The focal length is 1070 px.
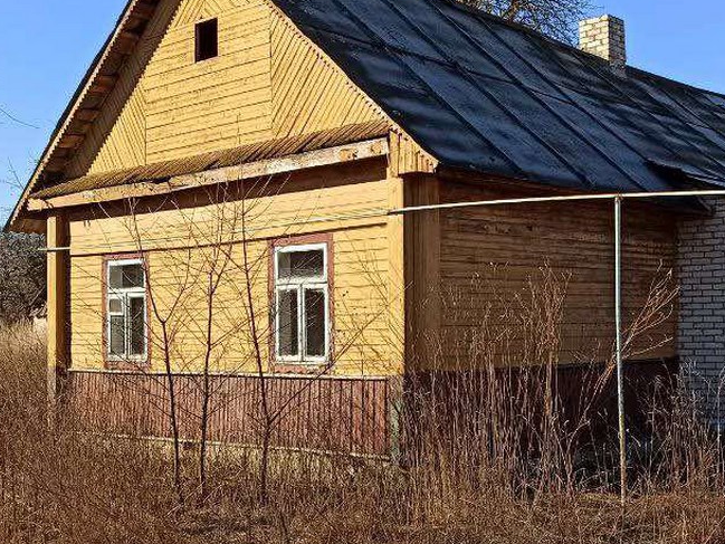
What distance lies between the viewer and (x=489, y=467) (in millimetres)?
7113

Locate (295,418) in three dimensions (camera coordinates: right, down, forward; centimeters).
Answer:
(-63, 139, 1029)

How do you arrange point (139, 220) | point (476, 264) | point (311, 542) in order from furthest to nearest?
point (139, 220) → point (476, 264) → point (311, 542)

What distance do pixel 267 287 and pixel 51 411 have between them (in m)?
3.53

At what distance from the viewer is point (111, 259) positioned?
13.4 meters

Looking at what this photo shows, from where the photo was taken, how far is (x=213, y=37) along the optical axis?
12.5m

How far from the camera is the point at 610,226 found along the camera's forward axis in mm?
11882

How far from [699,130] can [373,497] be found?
11149 mm

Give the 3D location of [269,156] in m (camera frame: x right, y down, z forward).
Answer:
(-0.93, -1.16, 10.97)

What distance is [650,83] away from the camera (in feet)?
59.8

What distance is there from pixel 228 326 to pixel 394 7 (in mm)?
4636

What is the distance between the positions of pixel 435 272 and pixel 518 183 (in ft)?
4.79

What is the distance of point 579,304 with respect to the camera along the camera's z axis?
11.5 m

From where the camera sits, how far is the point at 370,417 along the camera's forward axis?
9.65 metres

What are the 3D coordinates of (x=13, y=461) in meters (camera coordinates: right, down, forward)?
(-2.22, 1.21, 7.06)

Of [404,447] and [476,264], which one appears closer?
[404,447]

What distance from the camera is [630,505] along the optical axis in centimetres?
762

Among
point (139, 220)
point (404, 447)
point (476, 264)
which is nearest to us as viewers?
point (404, 447)

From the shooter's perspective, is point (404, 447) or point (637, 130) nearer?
point (404, 447)

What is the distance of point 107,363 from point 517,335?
205 inches

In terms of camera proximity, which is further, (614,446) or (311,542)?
(614,446)

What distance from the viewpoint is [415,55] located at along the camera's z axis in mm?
12067

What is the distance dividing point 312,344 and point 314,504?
3862 mm
